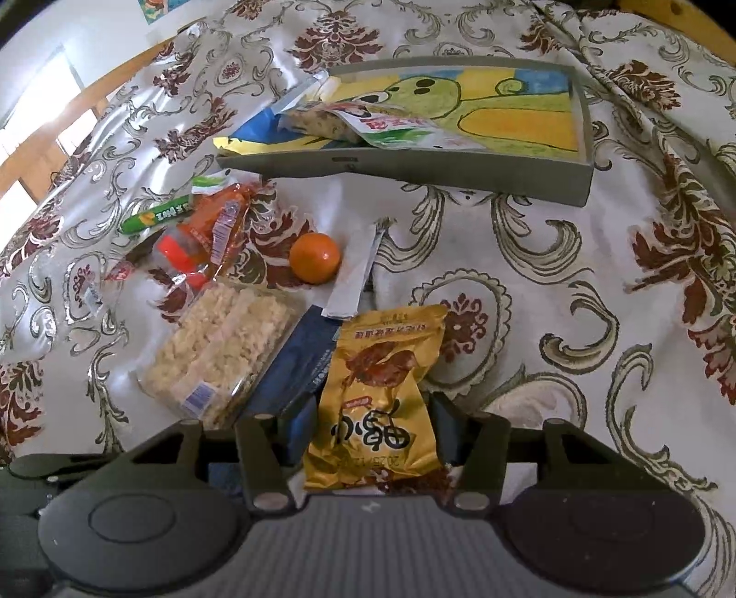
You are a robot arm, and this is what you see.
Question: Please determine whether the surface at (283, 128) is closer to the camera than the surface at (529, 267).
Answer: No

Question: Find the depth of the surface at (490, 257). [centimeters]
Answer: 19.8

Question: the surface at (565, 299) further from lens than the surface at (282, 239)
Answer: No

